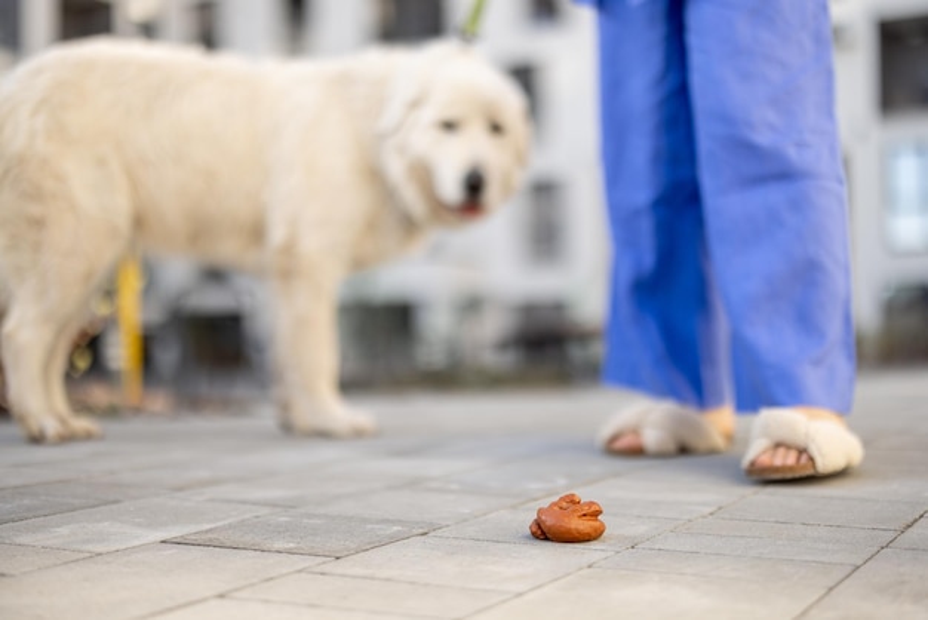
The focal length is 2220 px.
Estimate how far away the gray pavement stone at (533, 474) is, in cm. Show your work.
Endpoints: (437, 489), (629, 460)
Physical size ≈ 29.8 cm
Size in the image = √((629 − 437)² + (489 − 460)²) = 194 px
Depth = focal length × physical size / size in the image = 2220 × 29.8 / 194 = 341.0 cm
